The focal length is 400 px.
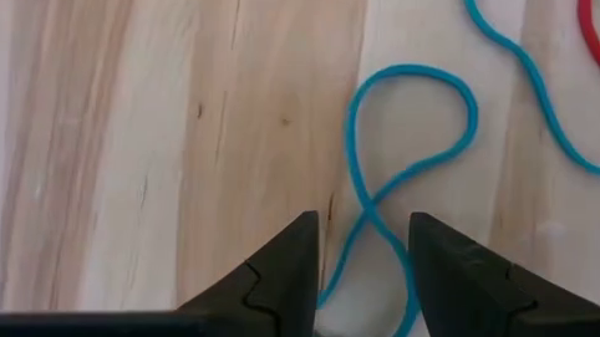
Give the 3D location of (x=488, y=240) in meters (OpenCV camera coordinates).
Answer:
(0.054, 0.021, 0.112)

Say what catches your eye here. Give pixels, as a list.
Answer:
- blue band (371, 208)

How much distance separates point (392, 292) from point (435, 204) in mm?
28

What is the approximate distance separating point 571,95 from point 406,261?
2.60 inches

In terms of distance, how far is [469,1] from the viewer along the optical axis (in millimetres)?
102

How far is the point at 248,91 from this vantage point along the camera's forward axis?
10.5cm

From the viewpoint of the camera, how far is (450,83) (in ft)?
0.346

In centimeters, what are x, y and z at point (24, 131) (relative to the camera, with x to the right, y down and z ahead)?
(-6.9, -0.9, 10.6)

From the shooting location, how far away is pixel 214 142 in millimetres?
107

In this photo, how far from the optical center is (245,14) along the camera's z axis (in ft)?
0.338

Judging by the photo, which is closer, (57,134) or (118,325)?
(118,325)

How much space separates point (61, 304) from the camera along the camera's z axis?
11.2cm

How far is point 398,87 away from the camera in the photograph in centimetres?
10.6

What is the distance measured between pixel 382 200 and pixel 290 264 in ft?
0.142

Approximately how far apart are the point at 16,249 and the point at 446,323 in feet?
0.352

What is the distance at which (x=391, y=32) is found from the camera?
0.341 ft
